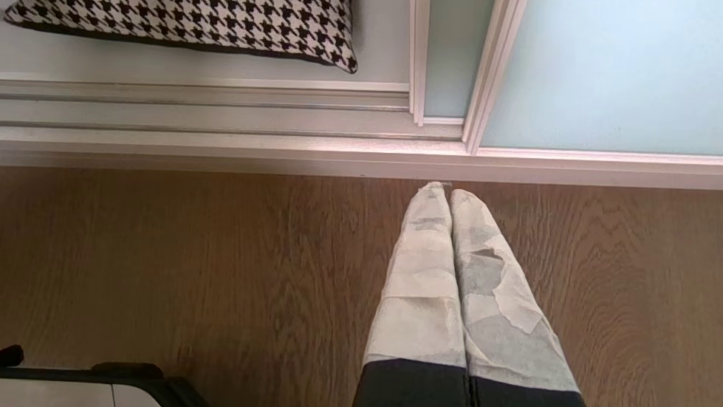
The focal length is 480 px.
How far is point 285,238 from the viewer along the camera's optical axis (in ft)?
2.238

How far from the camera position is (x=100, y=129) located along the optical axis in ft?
2.239

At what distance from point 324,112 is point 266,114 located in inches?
3.11

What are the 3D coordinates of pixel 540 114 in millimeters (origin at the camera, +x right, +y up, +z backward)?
(196, 96, -510)

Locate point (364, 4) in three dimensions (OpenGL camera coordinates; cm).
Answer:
(0.7, 27.2, -67.1)

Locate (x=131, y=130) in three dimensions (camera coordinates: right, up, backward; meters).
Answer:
(-0.307, 0.098, -0.678)

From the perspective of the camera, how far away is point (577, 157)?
0.600 meters

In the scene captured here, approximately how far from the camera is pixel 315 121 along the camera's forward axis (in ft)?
2.155

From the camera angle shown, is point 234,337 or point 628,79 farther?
point 234,337

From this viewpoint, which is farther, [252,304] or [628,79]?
[252,304]

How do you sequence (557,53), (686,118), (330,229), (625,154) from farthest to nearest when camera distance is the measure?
(330,229) > (625,154) > (686,118) > (557,53)

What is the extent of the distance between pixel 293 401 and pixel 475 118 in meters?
0.422

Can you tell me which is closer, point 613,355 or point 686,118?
point 686,118

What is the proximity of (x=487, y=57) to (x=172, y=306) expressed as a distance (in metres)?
0.516

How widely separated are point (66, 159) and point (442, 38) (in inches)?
22.61

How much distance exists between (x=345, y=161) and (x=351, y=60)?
137 mm

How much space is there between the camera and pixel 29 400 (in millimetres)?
392

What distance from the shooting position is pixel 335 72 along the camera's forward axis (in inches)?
26.10

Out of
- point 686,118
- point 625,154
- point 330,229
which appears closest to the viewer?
point 686,118

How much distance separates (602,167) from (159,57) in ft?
2.050

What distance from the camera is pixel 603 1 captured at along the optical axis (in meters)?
0.340

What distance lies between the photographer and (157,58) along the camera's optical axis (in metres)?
0.697

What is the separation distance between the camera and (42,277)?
695 mm
